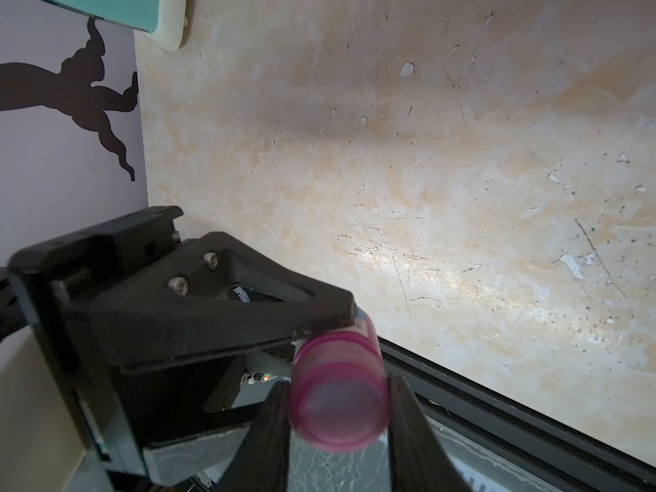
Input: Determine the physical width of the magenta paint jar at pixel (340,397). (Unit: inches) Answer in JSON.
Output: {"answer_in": 1.2}
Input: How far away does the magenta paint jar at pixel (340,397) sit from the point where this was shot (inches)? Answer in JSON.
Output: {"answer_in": 3.4}
